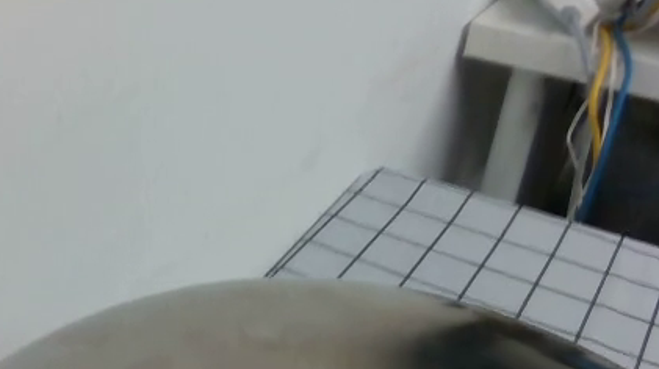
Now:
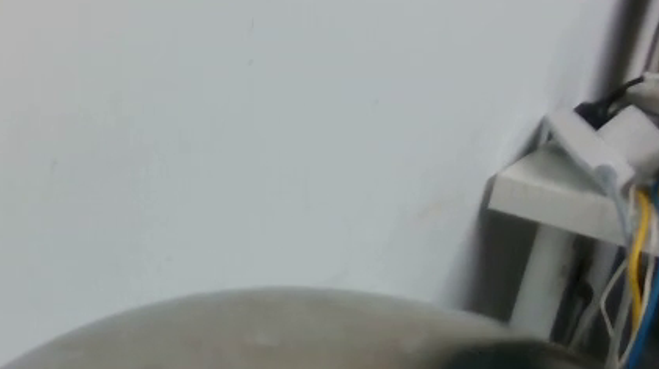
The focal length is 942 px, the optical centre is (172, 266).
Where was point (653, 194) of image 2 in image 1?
[617, 29]
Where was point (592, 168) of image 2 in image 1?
[558, 10]
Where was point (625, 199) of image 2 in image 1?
[589, 37]
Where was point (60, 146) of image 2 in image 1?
[64, 105]
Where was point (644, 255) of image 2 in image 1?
[603, 91]
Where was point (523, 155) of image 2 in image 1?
out of view
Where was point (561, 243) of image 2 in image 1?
[532, 81]
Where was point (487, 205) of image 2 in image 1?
[463, 52]
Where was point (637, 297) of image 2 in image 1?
[597, 132]
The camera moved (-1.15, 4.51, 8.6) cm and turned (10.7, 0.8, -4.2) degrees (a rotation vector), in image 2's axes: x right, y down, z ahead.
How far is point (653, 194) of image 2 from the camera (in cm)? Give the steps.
Same point in image 1: (617, 29)
Lens distortion: small
Corrected for the turn = (617, 29) rotated by (-10.7, -0.8, 4.2) degrees = (599, 242)
Disparity in x = 599 - 653 = -54 px
Pixels from centre = 599 - 172 = 427 px
Depth = (focal length * move right - pixels from centre * move ahead) / disparity = (942 * (-1.15) - 427 * 8.6) / (-54) = (-1083.3 - 3672.2) / (-54) = -4755.5 / (-54) = 88.1 cm
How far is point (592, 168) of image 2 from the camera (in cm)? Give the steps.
Same point in image 1: (558, 10)
Lens distortion: small
Corrected for the turn = (558, 10) rotated by (-10.7, -0.8, 4.2) degrees = (542, 220)
Disparity in y = 220 - 168 = 52 px
Pixels from centre = 220 - 266 = -46 px
Depth = (focal length * move down - pixels from centre * move ahead) / disparity = (942 * 4.51 - (-46) * 8.6) / 52 = (4248.42 - (-395.6)) / 52 = 4644.02 / 52 = 89.3 cm
